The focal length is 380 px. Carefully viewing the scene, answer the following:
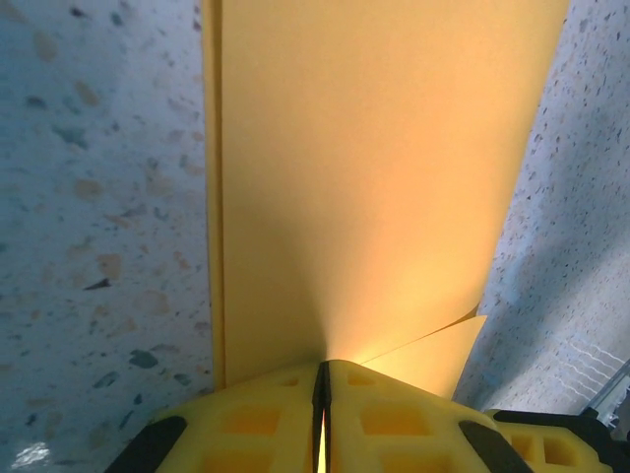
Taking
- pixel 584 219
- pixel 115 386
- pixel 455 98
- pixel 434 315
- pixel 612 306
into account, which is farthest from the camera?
pixel 612 306

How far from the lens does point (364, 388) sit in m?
0.074

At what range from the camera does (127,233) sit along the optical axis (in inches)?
2.11

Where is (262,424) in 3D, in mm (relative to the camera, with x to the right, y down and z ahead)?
(-10, 34, 70)

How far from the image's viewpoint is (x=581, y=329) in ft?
0.830

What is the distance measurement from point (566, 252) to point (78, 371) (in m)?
0.191

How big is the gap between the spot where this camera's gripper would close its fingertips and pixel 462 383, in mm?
90

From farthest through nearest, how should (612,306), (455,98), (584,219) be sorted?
(612,306), (584,219), (455,98)

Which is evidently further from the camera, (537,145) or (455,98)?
(537,145)

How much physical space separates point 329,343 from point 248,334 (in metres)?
0.024

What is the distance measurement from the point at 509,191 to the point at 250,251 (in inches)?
3.46

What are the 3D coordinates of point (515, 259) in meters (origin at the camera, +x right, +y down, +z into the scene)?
(0.074, 0.009, 0.140)

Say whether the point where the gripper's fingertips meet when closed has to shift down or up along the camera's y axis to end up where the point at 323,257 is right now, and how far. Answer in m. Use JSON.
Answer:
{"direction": "up", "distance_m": 0.030}

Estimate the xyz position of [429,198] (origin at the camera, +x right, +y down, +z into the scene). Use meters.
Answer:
(0.027, -0.009, 0.092)

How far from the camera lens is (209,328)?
0.068m

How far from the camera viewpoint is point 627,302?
1.053 ft

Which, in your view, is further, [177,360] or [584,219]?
[584,219]

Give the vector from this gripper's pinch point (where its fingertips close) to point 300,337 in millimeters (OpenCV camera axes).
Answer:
(-4, -12, -10)

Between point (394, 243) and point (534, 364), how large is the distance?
0.577 feet

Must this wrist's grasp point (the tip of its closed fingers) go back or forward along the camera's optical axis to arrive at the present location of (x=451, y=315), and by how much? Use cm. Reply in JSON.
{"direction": "forward", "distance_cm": 3.0}

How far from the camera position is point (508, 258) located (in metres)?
0.137

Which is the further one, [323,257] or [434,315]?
[434,315]

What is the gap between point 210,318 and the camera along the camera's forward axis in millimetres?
68

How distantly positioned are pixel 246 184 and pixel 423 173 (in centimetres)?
4.4

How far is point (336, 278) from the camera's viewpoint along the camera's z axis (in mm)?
82

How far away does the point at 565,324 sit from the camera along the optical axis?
0.222 meters
